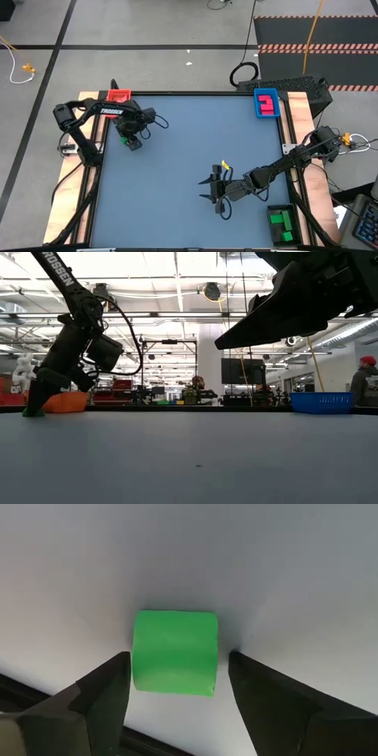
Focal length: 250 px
<question>For the hand to aim right at the green block at (175, 652), up or down according to its camera?</question>
<answer>up</answer>
<question>Could you work out how far sideways the hand has to go to line up with the green block at (175, 652) in cm?</question>
<answer>left 0.4</answer>
<question>What distance separates the green block at (175, 652) from the camera in cm? Just the number.</question>
<answer>8.9</answer>
